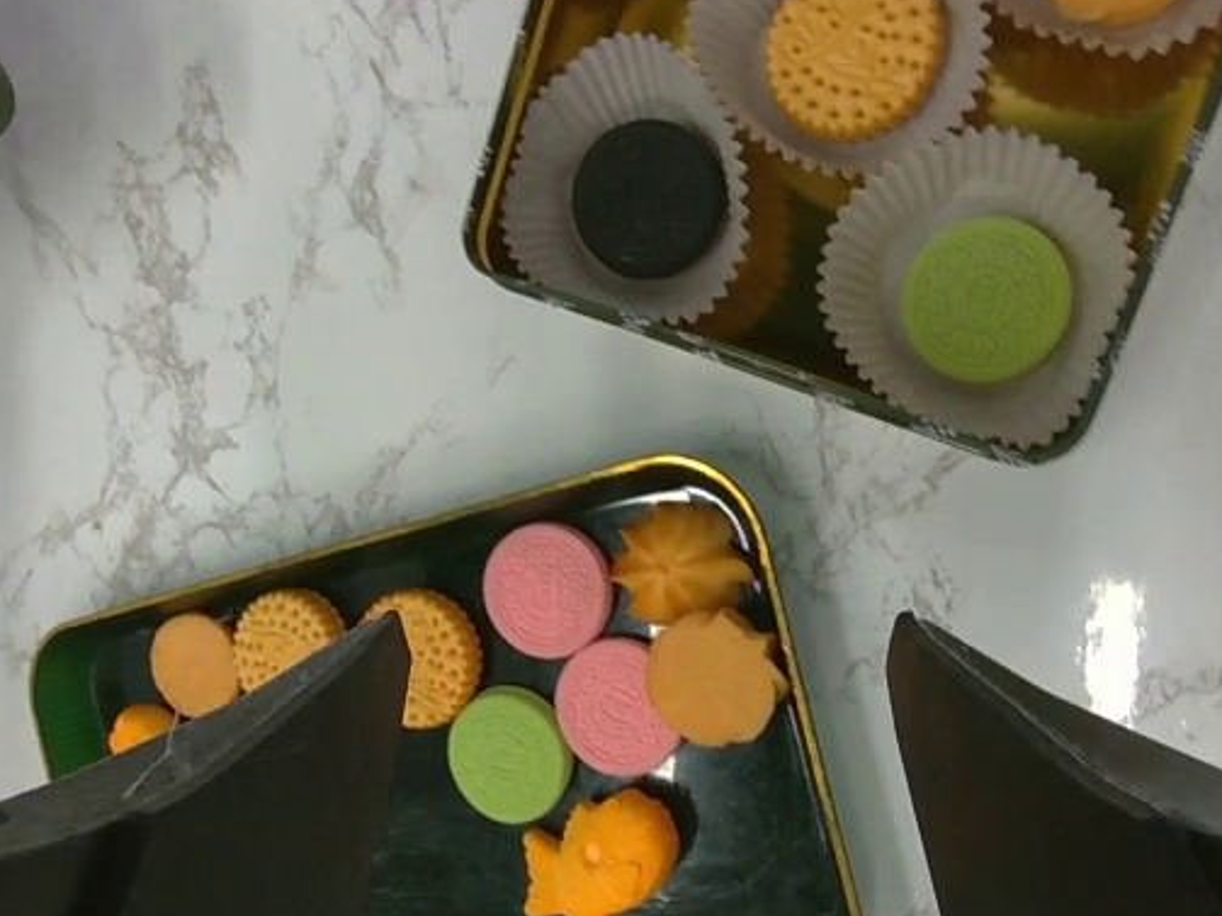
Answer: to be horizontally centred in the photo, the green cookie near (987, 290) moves left.
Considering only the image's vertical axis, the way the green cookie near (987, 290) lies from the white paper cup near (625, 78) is down.
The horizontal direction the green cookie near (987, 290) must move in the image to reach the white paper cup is left.
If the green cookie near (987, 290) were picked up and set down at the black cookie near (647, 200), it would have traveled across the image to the left.
